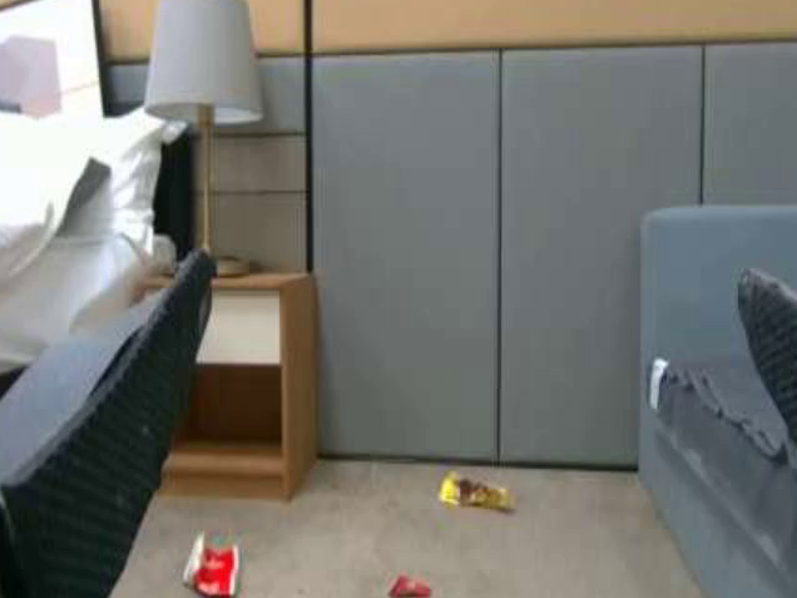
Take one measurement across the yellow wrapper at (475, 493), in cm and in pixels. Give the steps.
True size ≈ 18.2 cm
Edges: (442, 485), (512, 503)
Size in the image = √((512 - 442)² + (503 - 485)²) = 72 px
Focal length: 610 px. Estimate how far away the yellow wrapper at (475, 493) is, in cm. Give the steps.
Depth = focal length · true size / size in the image = 610 · 18.2 / 72 = 154.2 cm
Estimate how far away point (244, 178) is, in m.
1.72
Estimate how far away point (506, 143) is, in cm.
164.7
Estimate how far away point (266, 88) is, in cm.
170.6
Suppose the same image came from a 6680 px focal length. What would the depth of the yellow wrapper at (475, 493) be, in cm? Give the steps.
Depth = focal length · true size / size in the image = 6680 · 18.2 / 72 = 1688.6 cm
